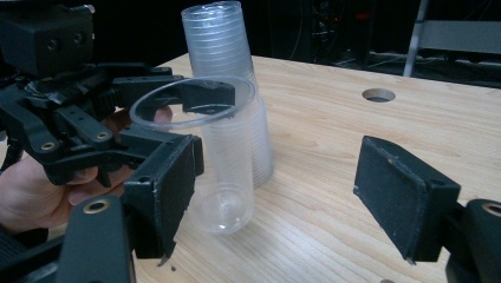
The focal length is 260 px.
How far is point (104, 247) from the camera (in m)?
0.050
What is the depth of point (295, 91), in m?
0.468
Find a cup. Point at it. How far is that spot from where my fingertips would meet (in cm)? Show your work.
Where the fingertips would meet: pixel (270, 156), depth: about 11.2 cm
Cup: pixel (221, 133), depth: about 14.3 cm
Forward = object depth - fingertip depth = 14.3 - 11.2 = 3.1 cm
Right of the fingertips: about -2.5 cm
Down from the fingertips: about -1.1 cm
Total distance = sqrt(forward^2 + right^2 + down^2) = sqrt(3.1^2 + (-2.5)^2 + (-1.1)^2) = 4.1 cm
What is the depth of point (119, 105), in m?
0.182
